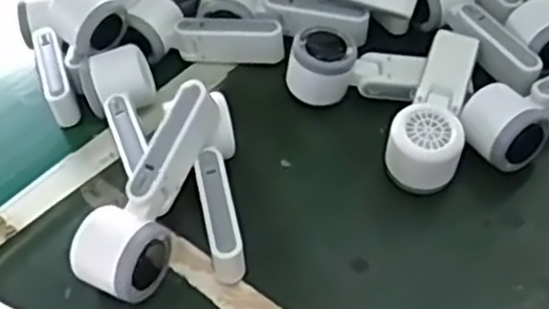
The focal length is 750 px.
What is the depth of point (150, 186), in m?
0.546
